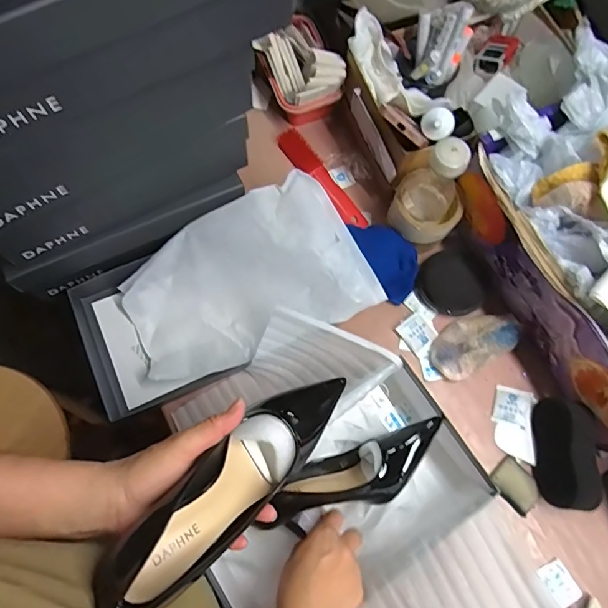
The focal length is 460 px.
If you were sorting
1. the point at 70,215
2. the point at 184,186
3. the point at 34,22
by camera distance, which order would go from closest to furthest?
the point at 34,22
the point at 70,215
the point at 184,186

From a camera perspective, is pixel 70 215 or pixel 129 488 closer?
pixel 129 488

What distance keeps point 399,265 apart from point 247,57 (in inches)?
12.53

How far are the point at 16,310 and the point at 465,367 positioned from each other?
1.179m

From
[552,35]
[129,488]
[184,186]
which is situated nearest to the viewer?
[129,488]

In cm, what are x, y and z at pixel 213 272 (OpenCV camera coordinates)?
(-11.4, -3.9, 57.4)

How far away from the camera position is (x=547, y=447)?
0.564m

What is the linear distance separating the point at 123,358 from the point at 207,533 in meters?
0.310

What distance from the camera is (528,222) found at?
1.693 feet

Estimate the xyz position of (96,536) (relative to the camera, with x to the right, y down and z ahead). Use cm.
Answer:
(-15.4, 17.2, 34.0)

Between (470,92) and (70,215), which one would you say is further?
(470,92)

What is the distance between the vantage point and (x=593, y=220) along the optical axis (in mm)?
494

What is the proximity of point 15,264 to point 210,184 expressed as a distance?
24.2cm

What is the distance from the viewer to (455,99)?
0.668m

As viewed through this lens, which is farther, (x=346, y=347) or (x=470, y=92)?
(x=470, y=92)

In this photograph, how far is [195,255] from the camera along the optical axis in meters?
0.569

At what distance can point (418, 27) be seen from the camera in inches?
24.09

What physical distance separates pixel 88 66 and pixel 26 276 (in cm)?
30.3

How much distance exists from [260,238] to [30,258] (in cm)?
26.0

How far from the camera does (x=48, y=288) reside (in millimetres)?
584

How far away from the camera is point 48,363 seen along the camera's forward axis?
1.188m

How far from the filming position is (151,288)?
0.590m

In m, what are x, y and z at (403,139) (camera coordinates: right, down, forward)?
(0.126, -0.208, 0.581)
